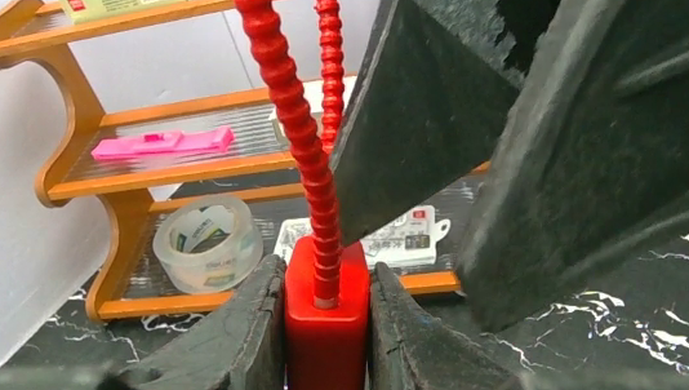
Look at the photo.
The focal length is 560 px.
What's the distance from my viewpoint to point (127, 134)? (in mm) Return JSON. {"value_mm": 611}
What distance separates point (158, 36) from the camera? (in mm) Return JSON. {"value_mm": 748}
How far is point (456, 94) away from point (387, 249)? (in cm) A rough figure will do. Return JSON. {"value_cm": 45}
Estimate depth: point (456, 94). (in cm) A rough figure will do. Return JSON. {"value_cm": 13}
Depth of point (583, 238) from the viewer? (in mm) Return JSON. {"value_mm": 78}
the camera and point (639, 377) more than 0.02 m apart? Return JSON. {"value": true}
